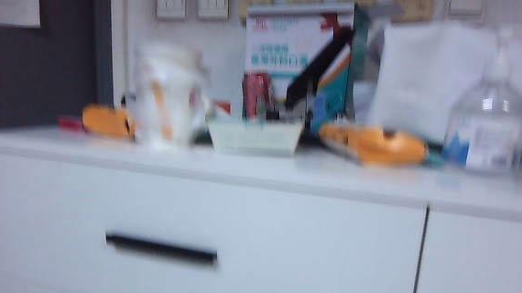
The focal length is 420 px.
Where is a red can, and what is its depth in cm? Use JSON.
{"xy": [256, 81], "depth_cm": 87.5}
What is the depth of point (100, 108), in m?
0.603
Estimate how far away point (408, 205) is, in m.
0.417
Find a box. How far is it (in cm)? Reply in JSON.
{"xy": [287, 35], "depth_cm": 88.6}
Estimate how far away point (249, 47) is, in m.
0.925
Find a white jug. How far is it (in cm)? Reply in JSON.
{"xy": [171, 104], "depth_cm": 55.3}
